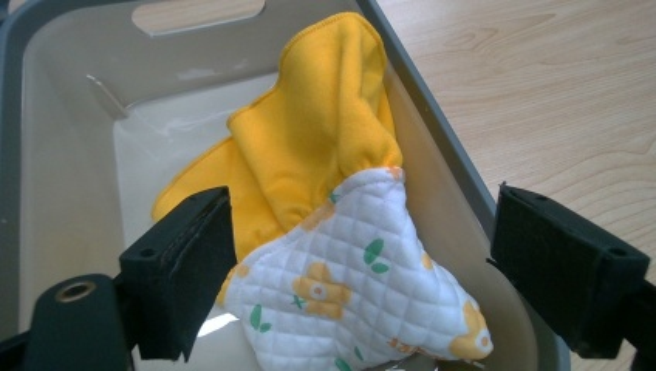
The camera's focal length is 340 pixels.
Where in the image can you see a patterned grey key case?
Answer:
I'd need a view that shows the patterned grey key case, and this one doesn't.
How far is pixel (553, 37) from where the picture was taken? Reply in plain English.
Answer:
Estimated at 31.9 cm.
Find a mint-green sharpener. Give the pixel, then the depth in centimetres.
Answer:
There isn't a mint-green sharpener in this view.
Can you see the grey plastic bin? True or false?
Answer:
True.
